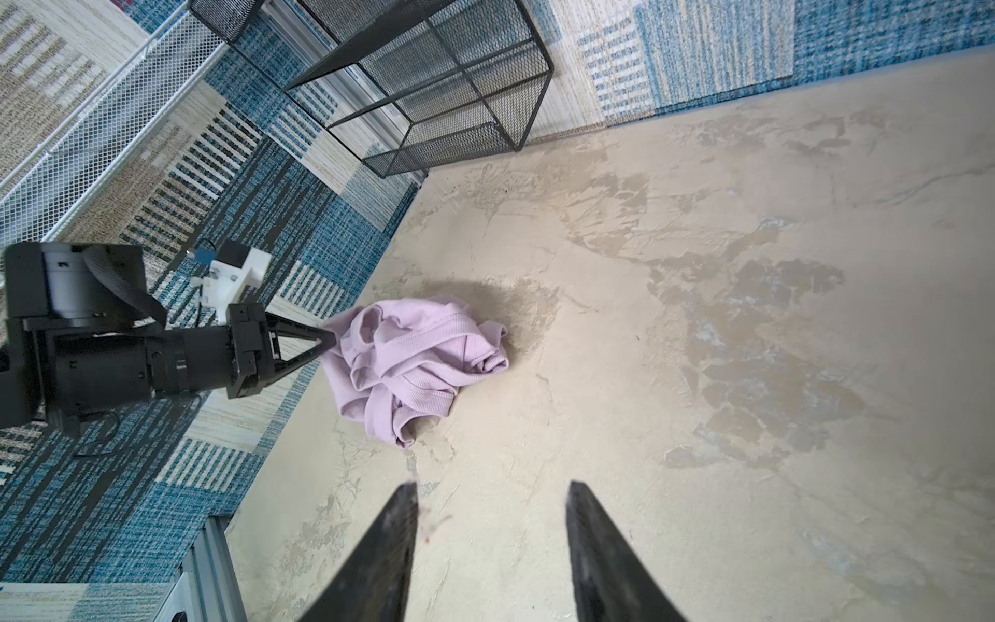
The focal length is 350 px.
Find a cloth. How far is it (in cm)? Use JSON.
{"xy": [412, 348], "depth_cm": 36.6}
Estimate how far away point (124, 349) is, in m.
0.28
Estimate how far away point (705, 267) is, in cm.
29.8
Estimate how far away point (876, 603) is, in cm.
17.2
